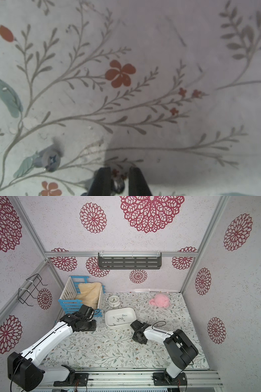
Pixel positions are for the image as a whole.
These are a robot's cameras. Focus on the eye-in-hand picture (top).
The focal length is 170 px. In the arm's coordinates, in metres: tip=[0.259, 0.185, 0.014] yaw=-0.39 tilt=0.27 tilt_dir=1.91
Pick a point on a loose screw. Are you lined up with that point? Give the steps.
Loose screw: pixel (50, 158)
Going straight down, the gripper lands at: (121, 172)
Offset right in the picture ≈ -0.042 m
Offset up in the picture ≈ 0.005 m
Picture right, in the arm's axes = (cos(yaw), sin(yaw)) = (cos(-0.39), sin(-0.39)) = (0.925, -0.380)
Picture up, in the arm's axes = (-sin(yaw), cos(yaw)) = (0.380, 0.925)
Move = offset right * picture right + offset up * picture up = -0.042 * (0.925, -0.380) + 0.005 * (0.380, 0.925) = (-0.037, 0.021) m
Target = tip + move = (0.259, 0.185) + (-0.037, 0.021) = (0.222, 0.206) m
Distance to move = sqrt((-0.037)^2 + 0.021^2) = 0.043 m
Lined up (within 0.02 m)? 0.043 >= 0.02, so no
